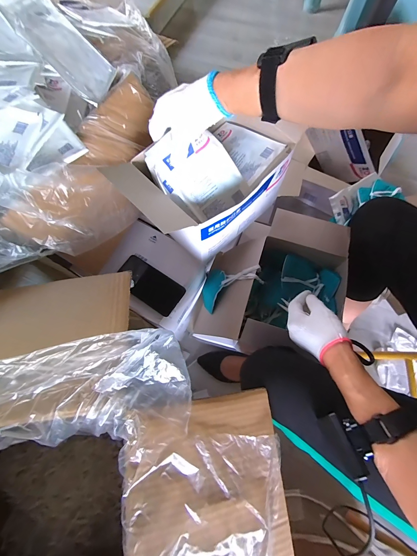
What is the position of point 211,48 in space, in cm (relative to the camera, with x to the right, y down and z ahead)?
(1.9, -131.0, 145.7)

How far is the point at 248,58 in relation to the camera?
147.3cm

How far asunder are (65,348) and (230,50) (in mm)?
1801

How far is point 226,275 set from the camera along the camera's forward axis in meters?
0.658

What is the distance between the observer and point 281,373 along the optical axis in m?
0.391

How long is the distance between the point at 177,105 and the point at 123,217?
26.3cm

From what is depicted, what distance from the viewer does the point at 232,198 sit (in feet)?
1.622

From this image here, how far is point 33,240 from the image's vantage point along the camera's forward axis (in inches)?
17.23

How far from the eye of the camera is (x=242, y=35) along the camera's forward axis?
1531 millimetres

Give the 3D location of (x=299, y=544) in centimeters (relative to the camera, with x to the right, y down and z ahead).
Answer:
(22.5, 66.2, 63.4)

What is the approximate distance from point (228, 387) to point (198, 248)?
20.99 inches

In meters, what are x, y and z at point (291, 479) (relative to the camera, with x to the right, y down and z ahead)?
(0.248, 0.601, 0.762)

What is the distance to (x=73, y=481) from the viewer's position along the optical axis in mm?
636

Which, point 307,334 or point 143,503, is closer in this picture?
point 143,503

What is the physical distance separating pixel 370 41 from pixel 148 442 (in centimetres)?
47.3

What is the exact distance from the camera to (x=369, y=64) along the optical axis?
0.245 metres

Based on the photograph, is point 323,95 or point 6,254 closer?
point 323,95

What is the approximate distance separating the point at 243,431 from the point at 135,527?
153 millimetres

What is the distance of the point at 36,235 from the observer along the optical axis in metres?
0.451

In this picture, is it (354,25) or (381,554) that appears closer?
(381,554)

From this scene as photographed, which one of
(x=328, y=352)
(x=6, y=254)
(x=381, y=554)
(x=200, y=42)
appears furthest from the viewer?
(x=200, y=42)

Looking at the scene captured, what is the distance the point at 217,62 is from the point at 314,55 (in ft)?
4.989

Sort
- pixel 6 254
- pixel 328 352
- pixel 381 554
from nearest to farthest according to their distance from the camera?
pixel 328 352
pixel 6 254
pixel 381 554
